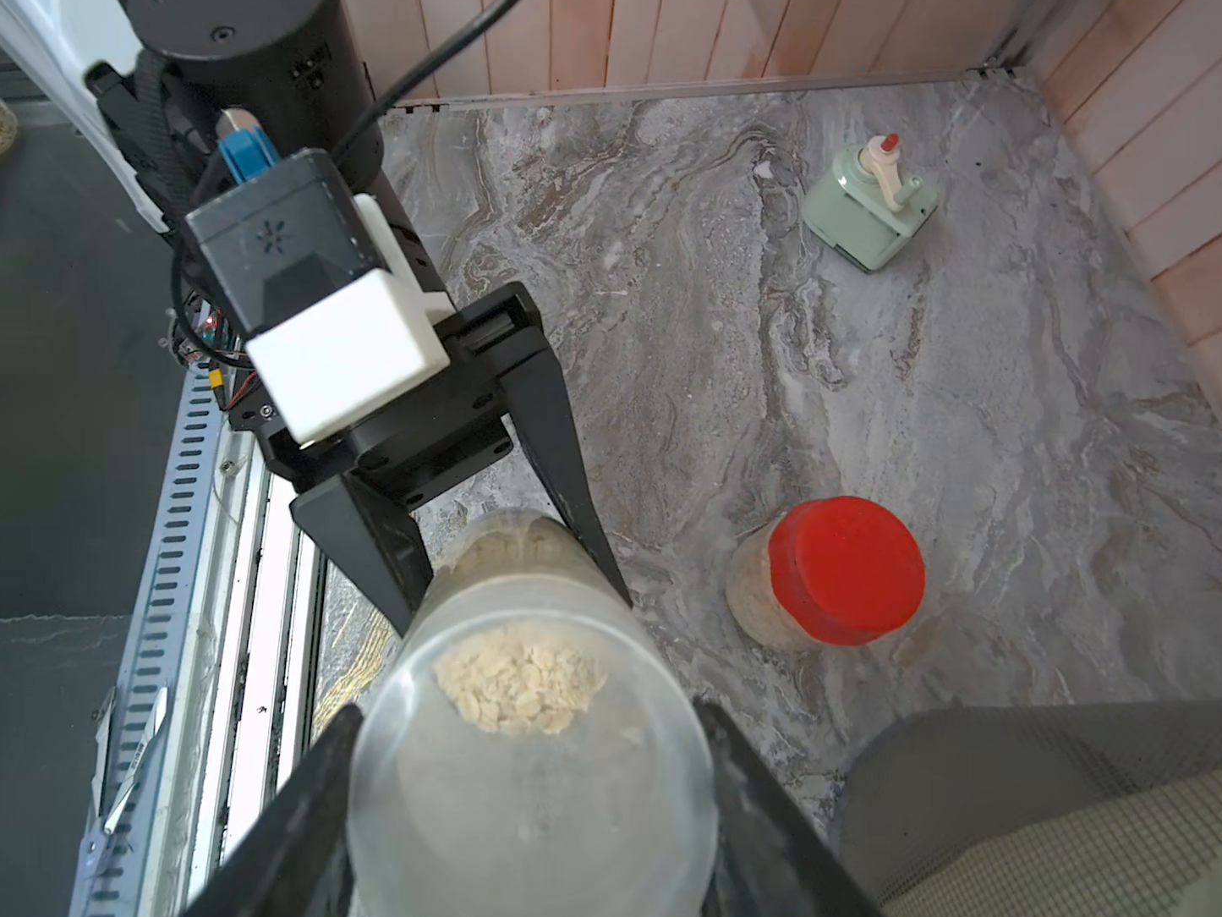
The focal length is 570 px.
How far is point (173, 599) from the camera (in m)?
0.42
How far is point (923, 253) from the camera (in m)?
0.51
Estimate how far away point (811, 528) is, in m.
0.30
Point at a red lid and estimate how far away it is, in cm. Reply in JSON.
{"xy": [846, 560], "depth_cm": 29.1}
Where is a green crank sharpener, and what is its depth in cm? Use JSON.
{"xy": [863, 211], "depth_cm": 46.7}
